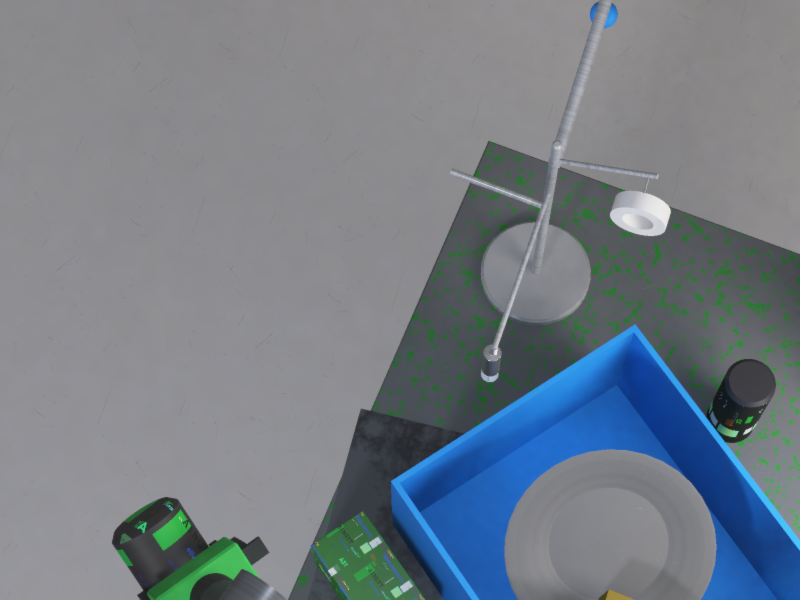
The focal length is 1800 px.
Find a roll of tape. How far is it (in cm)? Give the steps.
Location: (640, 213)
Edges: (613, 205), (667, 221)
Apparent span = √((667 − 613)² + (221 − 205)²) = 56 px
Physical span ≈ 5.5 cm
Depth = focal length × physical span / apparent span = 1800 × 5.5 / 56 = 176.8 cm
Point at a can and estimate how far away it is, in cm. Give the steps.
Location: (741, 399)
Edges: (718, 389), (762, 411)
Apparent span = √((762 − 718)² + (411 − 389)²) = 49 px
Physical span ≈ 5.1 cm
Depth = focal length × physical span / apparent span = 1800 × 5.1 / 49 = 187.3 cm
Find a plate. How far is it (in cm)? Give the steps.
Location: (610, 532)
Edges: (508, 524), (712, 524)
Apparent span = 712 − 508 = 204 px
Physical span ≈ 19.9 cm
Depth = focal length × physical span / apparent span = 1800 × 19.9 / 204 = 175.6 cm
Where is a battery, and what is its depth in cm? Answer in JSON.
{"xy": [490, 364], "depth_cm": 181.5}
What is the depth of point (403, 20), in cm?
299.1
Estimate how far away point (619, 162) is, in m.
2.893
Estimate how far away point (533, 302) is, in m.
2.022
